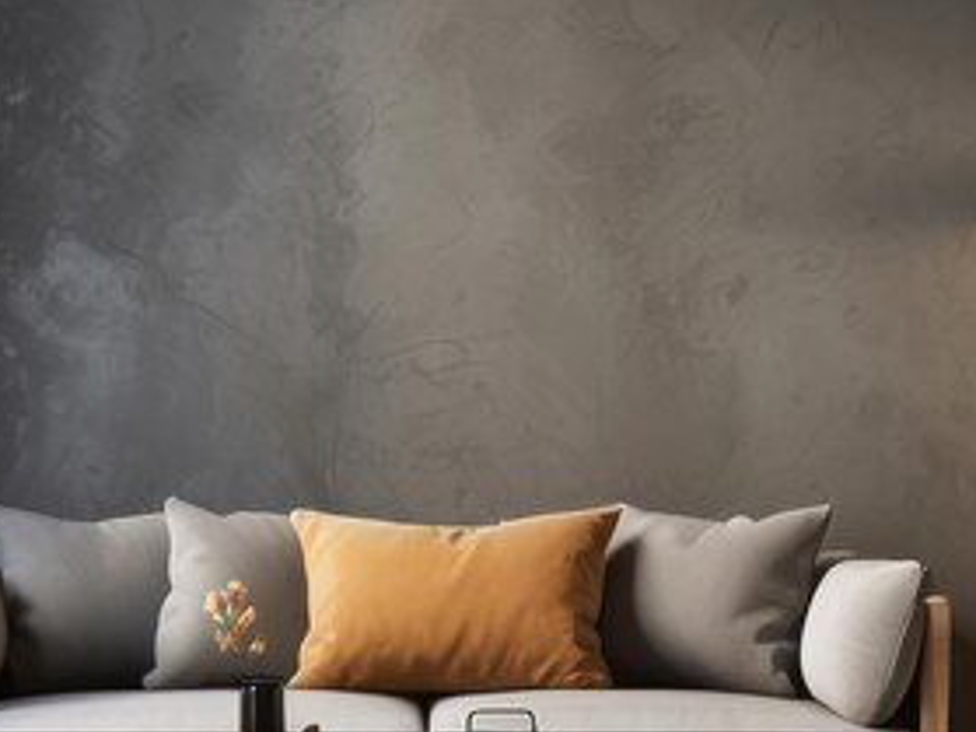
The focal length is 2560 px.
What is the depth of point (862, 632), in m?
4.81
